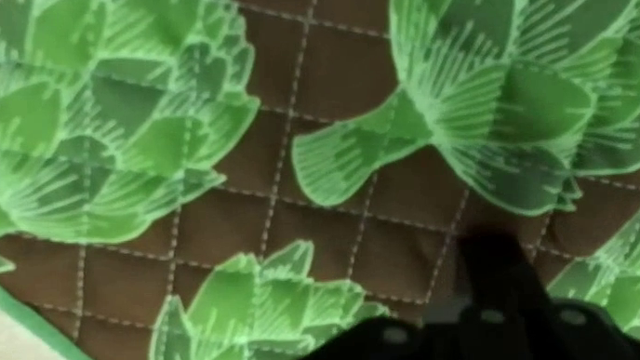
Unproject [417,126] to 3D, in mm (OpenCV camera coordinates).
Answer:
(22, -12, 150)

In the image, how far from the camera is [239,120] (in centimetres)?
15.1

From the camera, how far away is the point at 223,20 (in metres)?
0.14

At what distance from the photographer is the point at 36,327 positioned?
0.18m

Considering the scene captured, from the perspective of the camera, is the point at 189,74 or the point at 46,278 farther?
the point at 46,278

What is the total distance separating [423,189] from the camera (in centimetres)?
15.6

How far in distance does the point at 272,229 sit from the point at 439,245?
4.0cm

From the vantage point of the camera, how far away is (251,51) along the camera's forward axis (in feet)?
0.47

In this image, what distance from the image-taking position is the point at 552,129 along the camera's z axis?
0.15 meters

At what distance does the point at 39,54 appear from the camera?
14.5cm

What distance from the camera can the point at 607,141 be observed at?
5.80 inches

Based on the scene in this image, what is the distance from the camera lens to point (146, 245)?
0.541 feet

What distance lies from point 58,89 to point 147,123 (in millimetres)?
19

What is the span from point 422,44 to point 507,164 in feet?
0.11

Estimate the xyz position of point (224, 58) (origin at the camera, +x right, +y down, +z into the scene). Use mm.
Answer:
(-20, -25, 145)

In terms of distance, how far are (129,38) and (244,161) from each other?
0.04m

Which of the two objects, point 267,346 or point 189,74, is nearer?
point 189,74

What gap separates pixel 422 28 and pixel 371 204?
4.2 cm

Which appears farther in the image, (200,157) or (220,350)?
(220,350)

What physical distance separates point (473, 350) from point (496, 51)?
65 millimetres

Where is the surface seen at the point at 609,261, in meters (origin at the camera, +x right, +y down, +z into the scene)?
(0.070, 0.020, 0.159)
